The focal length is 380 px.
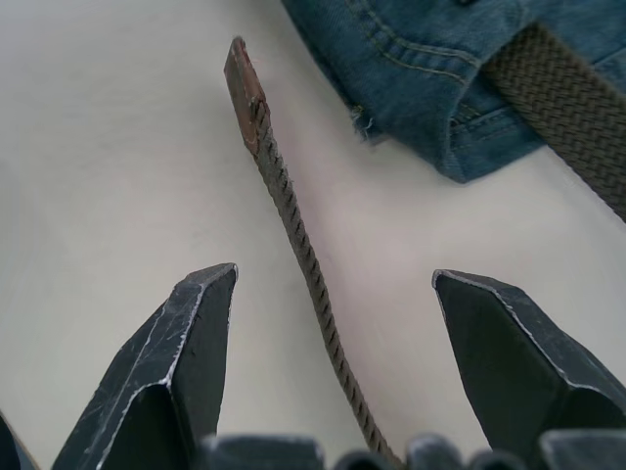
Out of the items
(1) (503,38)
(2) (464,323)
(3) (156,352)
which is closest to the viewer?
(3) (156,352)

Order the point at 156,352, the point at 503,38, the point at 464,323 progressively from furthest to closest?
the point at 503,38, the point at 464,323, the point at 156,352

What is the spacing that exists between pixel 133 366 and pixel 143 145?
123mm

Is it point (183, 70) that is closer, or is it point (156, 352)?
point (156, 352)

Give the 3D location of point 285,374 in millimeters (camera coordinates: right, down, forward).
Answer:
(-10, 55, 147)

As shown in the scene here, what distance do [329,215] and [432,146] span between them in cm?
5.0

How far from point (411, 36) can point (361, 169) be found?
0.054 metres

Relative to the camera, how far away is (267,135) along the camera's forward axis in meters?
0.140

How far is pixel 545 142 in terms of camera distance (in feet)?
0.546

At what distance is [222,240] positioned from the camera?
0.157 meters

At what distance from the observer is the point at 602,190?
0.167 m

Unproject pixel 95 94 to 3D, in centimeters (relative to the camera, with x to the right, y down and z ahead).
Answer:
(-9.3, -5.9, 16.2)

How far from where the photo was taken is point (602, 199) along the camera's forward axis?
168 mm

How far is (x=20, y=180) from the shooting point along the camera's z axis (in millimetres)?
157

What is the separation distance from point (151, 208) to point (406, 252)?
0.107 metres

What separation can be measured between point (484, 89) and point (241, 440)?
0.166 m

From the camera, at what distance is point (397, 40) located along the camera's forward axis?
0.483 ft

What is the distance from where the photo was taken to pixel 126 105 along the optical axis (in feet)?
0.532

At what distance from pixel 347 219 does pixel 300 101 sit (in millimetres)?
55

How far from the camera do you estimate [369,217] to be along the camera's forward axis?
0.161 m

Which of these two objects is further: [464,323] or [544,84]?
[544,84]

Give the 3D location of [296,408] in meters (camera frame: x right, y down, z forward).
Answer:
(-0.006, 0.067, 0.145)

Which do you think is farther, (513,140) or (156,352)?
(513,140)
